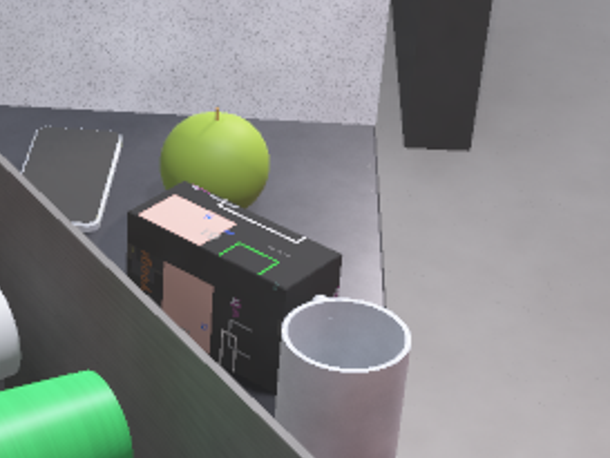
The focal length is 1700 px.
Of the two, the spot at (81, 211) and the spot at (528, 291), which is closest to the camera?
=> The spot at (81, 211).
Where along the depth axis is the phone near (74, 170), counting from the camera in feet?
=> ~4.3 ft.
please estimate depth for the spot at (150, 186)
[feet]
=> ~4.3 ft.
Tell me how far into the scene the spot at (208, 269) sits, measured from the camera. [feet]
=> ~3.6 ft.
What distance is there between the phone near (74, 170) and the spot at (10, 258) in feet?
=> ~1.0 ft.
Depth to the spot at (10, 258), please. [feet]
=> ~3.3 ft.
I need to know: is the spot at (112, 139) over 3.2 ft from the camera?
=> Yes.
